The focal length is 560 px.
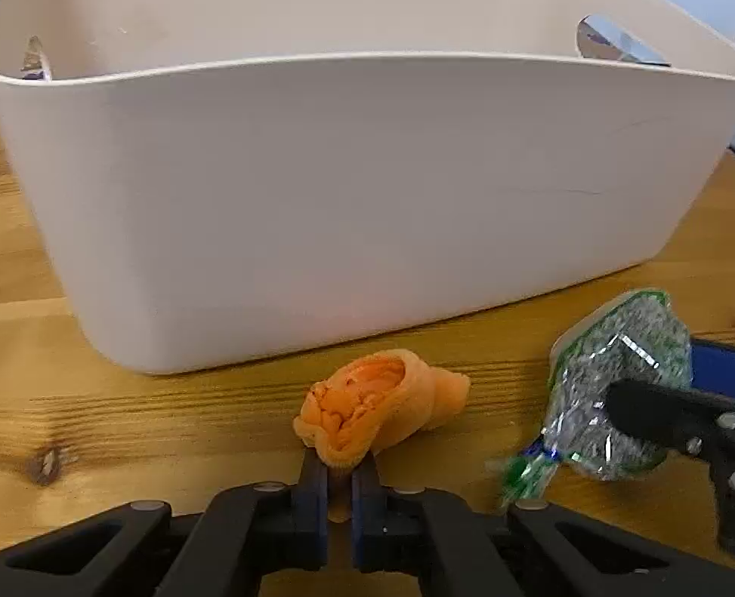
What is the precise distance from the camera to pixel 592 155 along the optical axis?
16.1cm

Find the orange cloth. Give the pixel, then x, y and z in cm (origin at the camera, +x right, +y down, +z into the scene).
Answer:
[376, 400], at (0.2, 2.7, 14.8)

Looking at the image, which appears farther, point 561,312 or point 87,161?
point 561,312

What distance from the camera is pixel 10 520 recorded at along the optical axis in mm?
143

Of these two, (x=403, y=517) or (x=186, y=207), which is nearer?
(x=403, y=517)

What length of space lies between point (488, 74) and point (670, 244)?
22.3 cm

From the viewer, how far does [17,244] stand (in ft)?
0.730

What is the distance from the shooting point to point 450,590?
6.8 centimetres

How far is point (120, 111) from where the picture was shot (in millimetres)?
98

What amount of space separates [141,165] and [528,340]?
6.53 inches

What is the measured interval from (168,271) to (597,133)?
0.127 meters

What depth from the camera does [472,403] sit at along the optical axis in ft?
0.651

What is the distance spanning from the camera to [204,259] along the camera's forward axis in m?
0.139

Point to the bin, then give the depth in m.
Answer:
(339, 195), 0.138 m

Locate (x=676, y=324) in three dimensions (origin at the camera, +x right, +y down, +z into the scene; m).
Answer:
(0.104, 0.007, 0.170)

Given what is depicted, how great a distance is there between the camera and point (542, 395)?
20.5 centimetres

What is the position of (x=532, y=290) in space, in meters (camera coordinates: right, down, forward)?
(0.066, -0.004, 0.218)

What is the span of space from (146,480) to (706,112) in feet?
0.752

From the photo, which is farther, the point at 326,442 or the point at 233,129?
the point at 326,442
